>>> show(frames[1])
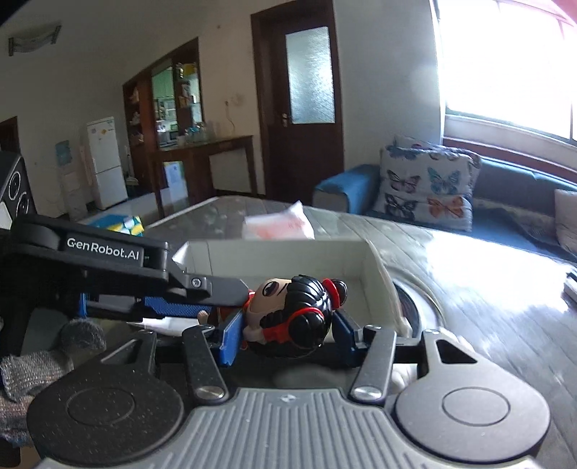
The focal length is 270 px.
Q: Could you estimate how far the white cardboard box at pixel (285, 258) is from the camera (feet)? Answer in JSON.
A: {"result_ft": 1.4}
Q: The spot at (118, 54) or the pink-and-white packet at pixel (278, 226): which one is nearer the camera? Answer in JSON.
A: {"result": "pink-and-white packet at pixel (278, 226)"}
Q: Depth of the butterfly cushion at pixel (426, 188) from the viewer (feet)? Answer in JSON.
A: {"result_ft": 4.7}
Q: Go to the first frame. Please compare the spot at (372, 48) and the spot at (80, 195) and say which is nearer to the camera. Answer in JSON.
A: {"result": "spot at (372, 48)"}
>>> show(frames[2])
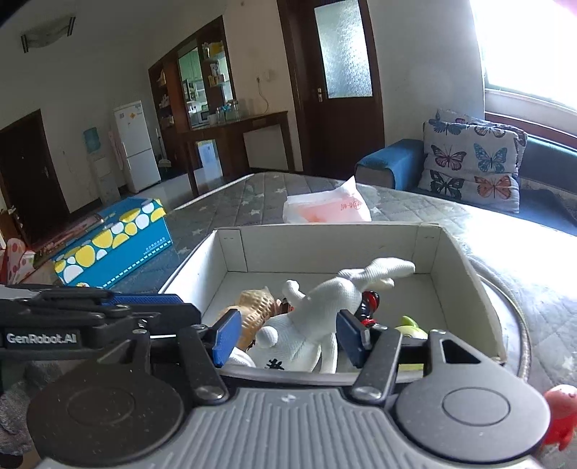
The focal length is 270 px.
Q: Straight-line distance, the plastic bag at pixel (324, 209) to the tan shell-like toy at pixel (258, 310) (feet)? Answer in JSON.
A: {"result_ft": 0.6}
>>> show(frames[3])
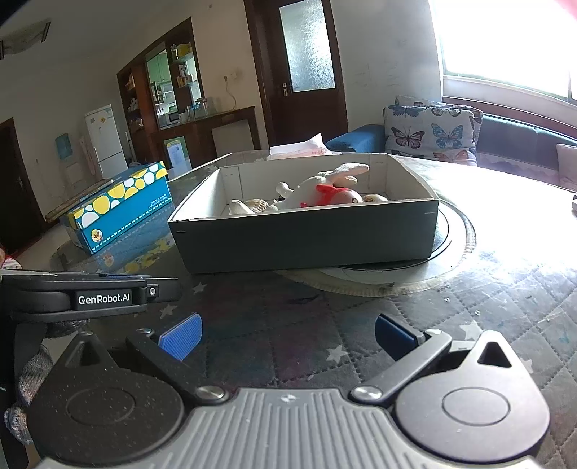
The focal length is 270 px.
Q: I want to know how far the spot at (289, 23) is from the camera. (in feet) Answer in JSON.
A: {"result_ft": 6.6}
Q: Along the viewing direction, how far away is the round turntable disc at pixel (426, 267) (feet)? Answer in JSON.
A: {"result_ft": 0.9}
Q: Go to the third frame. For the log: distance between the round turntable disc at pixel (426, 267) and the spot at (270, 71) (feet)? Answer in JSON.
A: {"result_ft": 9.1}
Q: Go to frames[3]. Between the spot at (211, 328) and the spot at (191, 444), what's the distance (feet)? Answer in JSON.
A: {"result_ft": 0.7}
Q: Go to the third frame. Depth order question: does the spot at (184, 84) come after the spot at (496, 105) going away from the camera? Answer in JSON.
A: {"result": true}
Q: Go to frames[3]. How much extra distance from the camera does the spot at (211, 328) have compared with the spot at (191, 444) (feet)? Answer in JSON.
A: {"result_ft": 0.6}
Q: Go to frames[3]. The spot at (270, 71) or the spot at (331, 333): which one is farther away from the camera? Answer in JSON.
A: {"result": "spot at (270, 71)"}
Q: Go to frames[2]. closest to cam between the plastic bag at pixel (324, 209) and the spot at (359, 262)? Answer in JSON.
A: {"result": "spot at (359, 262)"}
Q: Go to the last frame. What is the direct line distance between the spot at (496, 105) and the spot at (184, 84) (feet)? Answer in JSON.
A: {"result_ft": 11.8}
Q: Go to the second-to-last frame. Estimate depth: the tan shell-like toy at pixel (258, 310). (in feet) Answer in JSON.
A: {"result_ft": 0.8}
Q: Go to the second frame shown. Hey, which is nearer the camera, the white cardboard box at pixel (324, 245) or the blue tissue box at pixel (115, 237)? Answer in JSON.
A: {"result": "white cardboard box"}
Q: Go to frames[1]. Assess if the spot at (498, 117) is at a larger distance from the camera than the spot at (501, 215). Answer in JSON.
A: {"result": true}
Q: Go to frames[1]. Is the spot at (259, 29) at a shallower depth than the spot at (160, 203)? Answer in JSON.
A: {"result": true}
